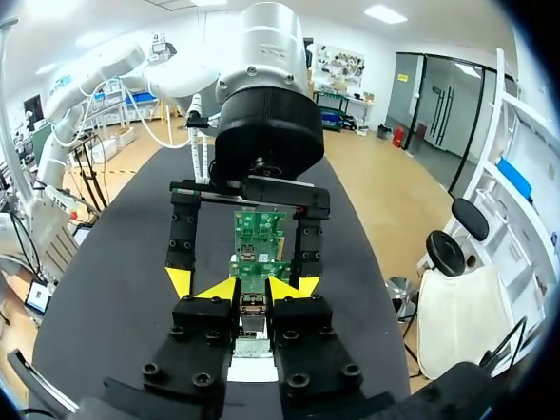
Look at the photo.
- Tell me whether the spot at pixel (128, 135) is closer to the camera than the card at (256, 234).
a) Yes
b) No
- b) No
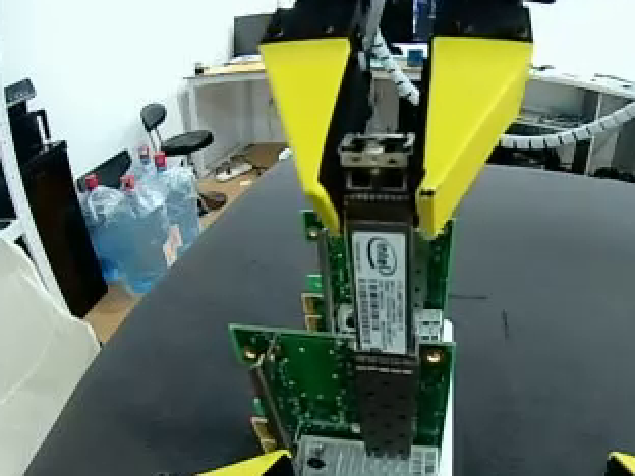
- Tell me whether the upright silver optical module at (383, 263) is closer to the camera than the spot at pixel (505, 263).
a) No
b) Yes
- b) Yes
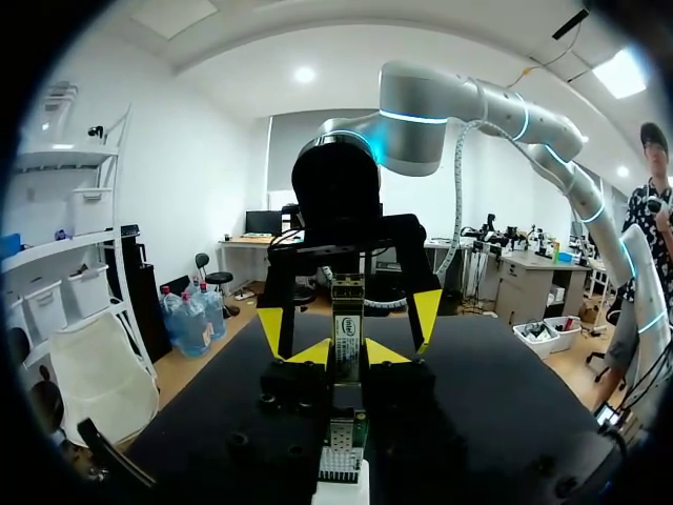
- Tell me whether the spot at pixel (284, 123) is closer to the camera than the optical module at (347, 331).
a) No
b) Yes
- a) No
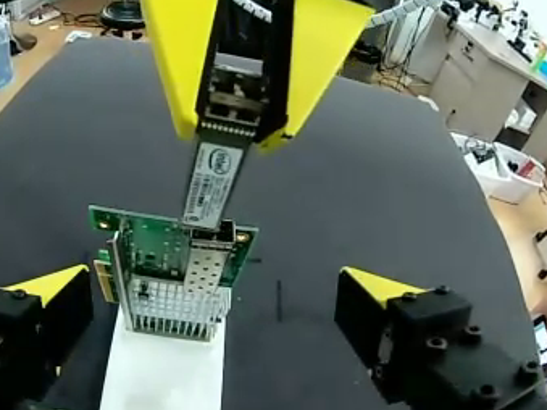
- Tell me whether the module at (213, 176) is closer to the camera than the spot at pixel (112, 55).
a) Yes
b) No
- a) Yes
